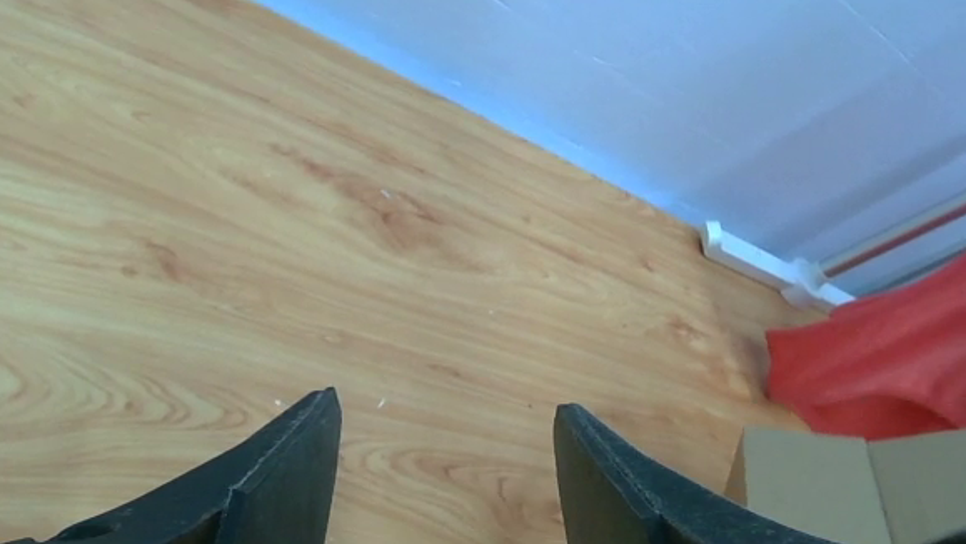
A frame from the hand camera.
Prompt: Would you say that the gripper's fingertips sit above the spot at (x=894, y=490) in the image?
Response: yes

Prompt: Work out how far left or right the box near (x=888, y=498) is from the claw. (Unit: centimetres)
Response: right by 22.4 cm

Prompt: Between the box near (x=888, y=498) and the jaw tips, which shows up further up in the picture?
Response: the jaw tips

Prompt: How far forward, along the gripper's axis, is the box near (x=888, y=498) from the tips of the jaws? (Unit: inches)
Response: around 2.7 in

